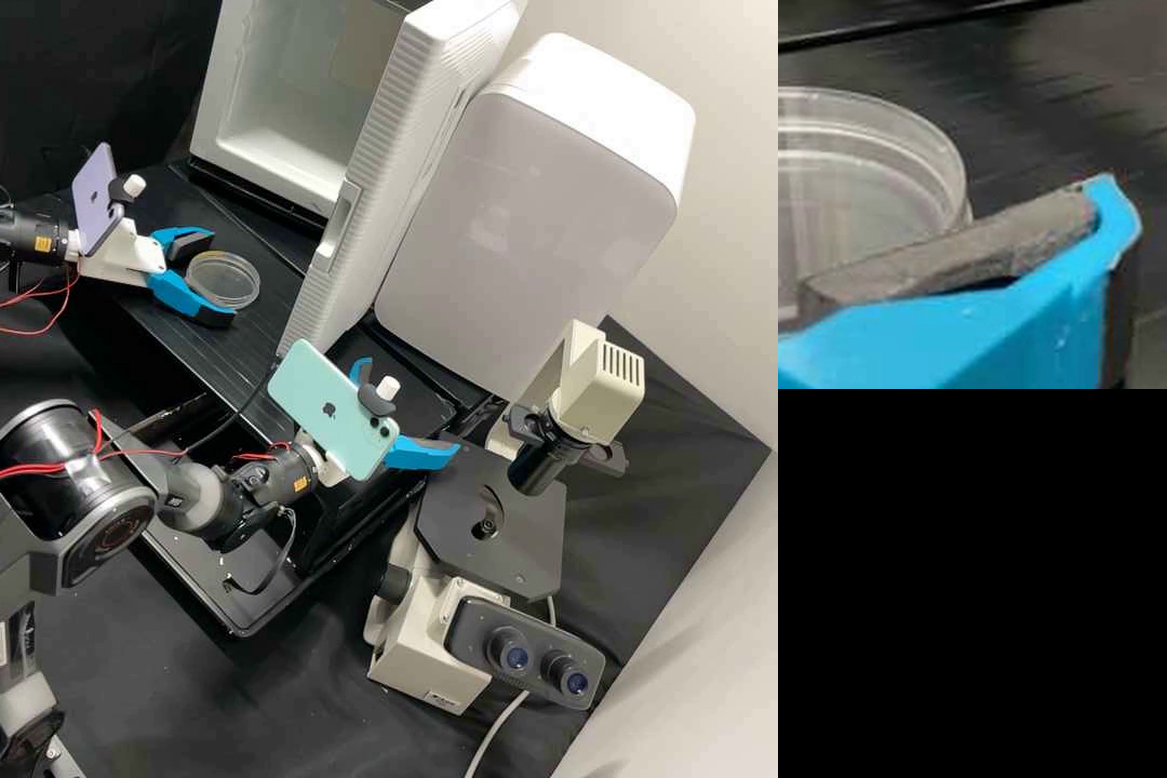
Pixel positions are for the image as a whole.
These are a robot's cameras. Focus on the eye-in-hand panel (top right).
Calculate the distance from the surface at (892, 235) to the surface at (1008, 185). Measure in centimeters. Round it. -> 4 centimeters
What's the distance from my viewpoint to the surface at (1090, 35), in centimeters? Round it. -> 33 centimeters
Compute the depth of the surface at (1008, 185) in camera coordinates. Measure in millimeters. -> 235 millimeters
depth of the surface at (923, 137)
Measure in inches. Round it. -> 9 inches
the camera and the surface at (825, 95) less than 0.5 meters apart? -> Yes
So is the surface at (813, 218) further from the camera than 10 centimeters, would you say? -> Yes
